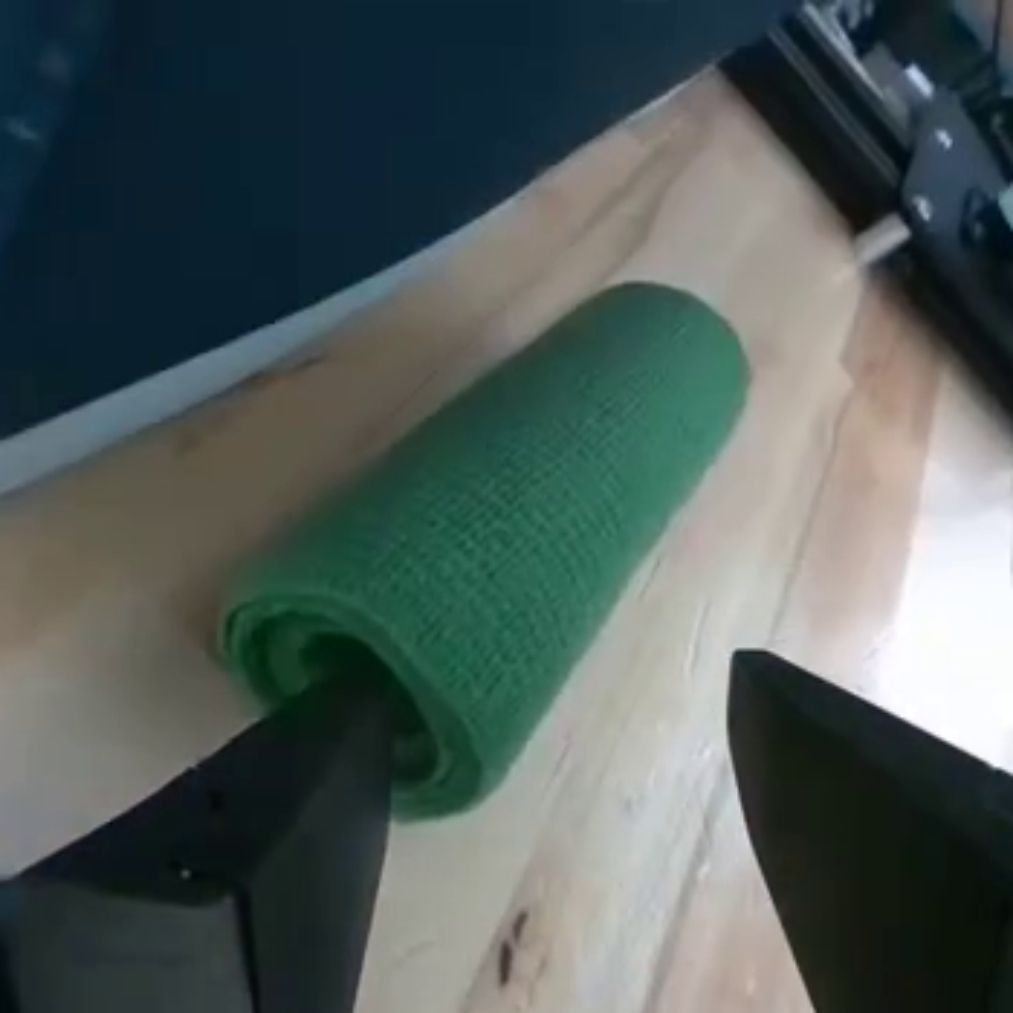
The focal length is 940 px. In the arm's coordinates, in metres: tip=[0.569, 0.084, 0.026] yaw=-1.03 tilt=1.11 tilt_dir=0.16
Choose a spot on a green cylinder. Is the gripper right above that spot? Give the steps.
Green cylinder: at (499, 536)
Where the gripper would land: (562, 702)
Offset right in the picture ~ -0.013 m
Offset up in the picture ~ 0.016 m
Picture right, in the arm's axes = (cos(yaw), sin(yaw)) = (cos(-1.03), sin(-1.03)) = (0.515, -0.857)
Picture up, in the arm's axes = (-sin(yaw), cos(yaw)) = (0.857, 0.515)
Move = offset right * picture right + offset up * picture up = -0.013 * (0.515, -0.857) + 0.016 * (0.857, 0.515) = (0.007, 0.019) m
Goal = tip + move = (0.569, 0.084) + (0.007, 0.019) = (0.576, 0.103) m
Distance to move = sqrt(0.007**2 + 0.019**2) = 0.02025 m
Lined up (within 0.02 m)? 0.02025 >= 0.02, so no
